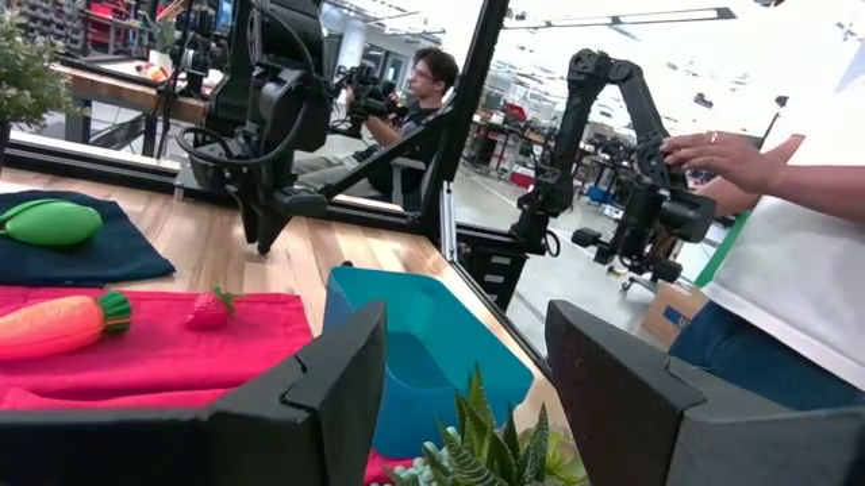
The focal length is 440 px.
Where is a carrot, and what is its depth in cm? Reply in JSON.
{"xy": [61, 324], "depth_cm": 30.4}
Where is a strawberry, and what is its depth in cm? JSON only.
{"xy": [211, 312], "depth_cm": 38.8}
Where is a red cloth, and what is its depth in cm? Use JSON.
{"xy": [164, 365], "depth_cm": 32.7}
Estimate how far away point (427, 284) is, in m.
0.48
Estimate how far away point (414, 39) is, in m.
3.77
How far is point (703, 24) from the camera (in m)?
3.58
